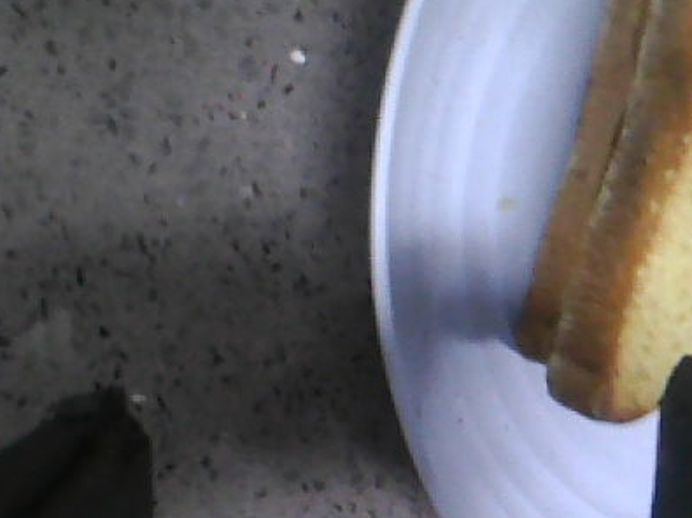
The surface at (557, 515) has a depth from the camera of 195mm.
The real-world distance between the surface at (600, 261) and the surface at (211, 377) is approximately 81mm.
Looking through the camera, the surface at (600, 261) is about 154mm away.
From the viewpoint of this photo, the surface at (657, 111) is 150mm away.
In terms of distance to the camera, between the surface at (607, 223) and the surface at (239, 259) the larger belongs to the surface at (239, 259).
